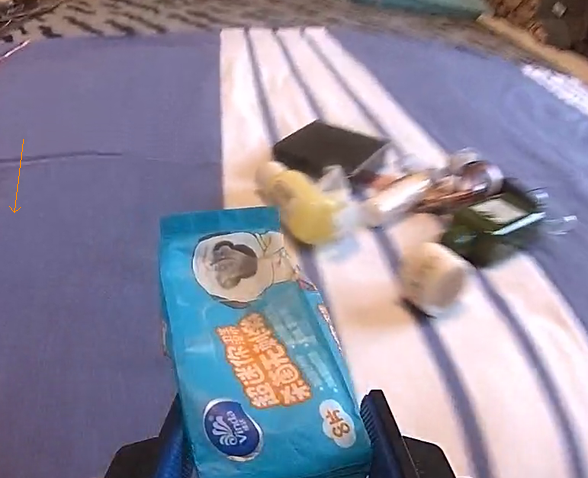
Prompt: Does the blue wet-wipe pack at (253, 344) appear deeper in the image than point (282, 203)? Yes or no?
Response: No

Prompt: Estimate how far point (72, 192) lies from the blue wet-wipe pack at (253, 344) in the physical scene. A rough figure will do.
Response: Roughly 260 millimeters

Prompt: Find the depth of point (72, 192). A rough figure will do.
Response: Roughly 321 millimeters

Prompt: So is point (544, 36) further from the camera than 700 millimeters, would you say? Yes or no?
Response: Yes

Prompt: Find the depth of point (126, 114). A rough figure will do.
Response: Roughly 451 millimeters

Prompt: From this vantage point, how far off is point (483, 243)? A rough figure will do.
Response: Roughly 280 millimeters

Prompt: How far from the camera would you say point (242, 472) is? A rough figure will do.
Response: Roughly 96 millimeters

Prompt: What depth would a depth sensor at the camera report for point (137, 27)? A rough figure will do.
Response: Roughly 902 millimeters

